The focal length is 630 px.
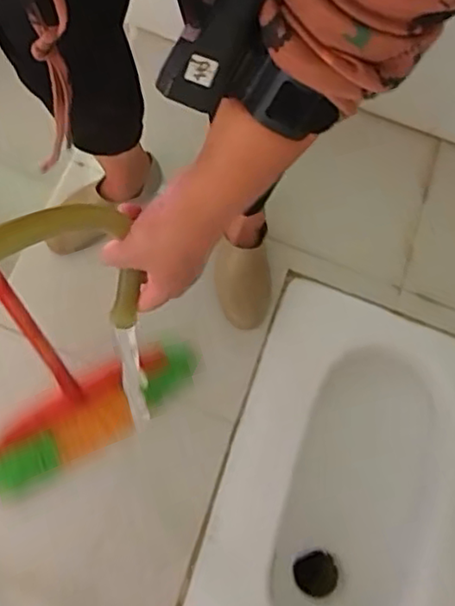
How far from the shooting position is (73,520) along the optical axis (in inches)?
35.63

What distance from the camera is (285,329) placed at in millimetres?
1045

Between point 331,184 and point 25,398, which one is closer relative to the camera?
point 25,398

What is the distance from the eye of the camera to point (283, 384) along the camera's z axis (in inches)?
40.58

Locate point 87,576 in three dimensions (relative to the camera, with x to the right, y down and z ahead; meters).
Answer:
(-0.186, 0.351, 0.900)

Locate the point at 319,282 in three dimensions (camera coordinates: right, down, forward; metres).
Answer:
(0.149, -0.039, 1.049)

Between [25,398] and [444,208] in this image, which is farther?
[444,208]

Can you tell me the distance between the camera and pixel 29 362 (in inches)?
36.37

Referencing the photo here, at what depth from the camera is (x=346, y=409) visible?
40.50 inches

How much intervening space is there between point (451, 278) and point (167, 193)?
2.668 feet

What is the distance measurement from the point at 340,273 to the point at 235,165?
72.3 centimetres

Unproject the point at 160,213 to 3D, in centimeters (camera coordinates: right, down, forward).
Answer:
(-4.2, -5.7, 39.1)

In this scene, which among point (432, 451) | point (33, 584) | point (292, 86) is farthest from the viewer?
point (432, 451)

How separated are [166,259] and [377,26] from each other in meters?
0.19

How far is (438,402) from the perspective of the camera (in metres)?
1.04

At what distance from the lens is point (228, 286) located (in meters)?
0.98

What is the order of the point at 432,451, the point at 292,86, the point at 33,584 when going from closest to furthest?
1. the point at 292,86
2. the point at 33,584
3. the point at 432,451

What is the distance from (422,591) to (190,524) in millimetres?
329

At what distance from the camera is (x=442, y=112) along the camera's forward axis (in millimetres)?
1106

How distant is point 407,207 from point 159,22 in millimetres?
538

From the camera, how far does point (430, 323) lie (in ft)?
3.49

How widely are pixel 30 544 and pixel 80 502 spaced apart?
0.08 meters

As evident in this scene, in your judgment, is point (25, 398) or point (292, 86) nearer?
point (292, 86)
